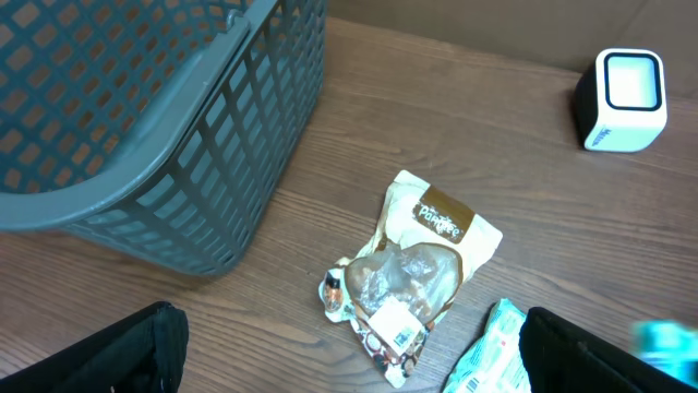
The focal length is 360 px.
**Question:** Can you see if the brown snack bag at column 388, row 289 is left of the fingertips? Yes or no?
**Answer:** no

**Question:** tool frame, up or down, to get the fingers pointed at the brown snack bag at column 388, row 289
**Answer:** down

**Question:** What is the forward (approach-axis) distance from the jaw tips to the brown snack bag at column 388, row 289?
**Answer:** 235 millimetres

